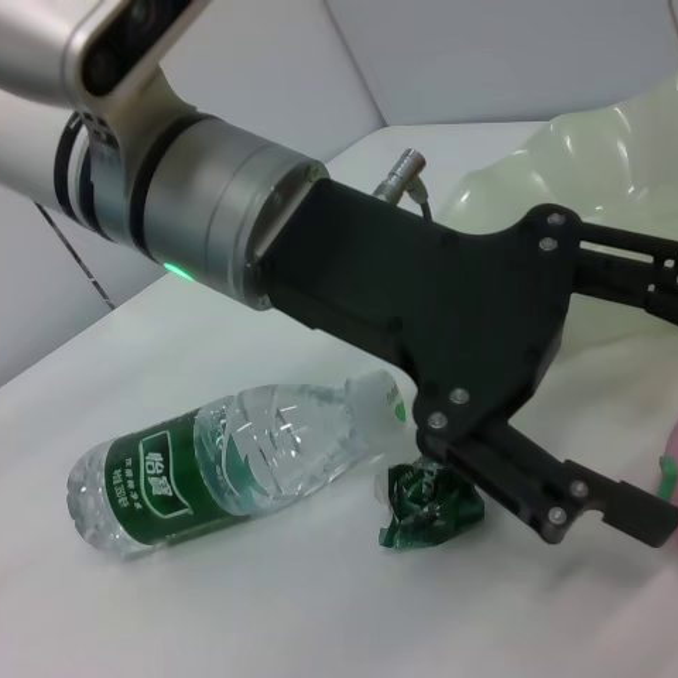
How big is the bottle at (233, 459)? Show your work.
Real span ≈ 18.0 cm
Edge pixels: (73, 516), (401, 400)
Span in pixels = √((401 − 73)² + (516 − 400)²) = 348 px
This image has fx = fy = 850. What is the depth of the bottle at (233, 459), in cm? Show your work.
Distance from the camera = focal length × real span / span in pixels = 850 × 18.0 / 348 = 44.0 cm
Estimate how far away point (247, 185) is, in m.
0.28
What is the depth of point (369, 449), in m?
0.42
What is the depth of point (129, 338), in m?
0.76
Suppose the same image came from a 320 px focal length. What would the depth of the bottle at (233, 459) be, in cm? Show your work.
Distance from the camera = focal length × real span / span in pixels = 320 × 18.0 / 348 = 16.6 cm
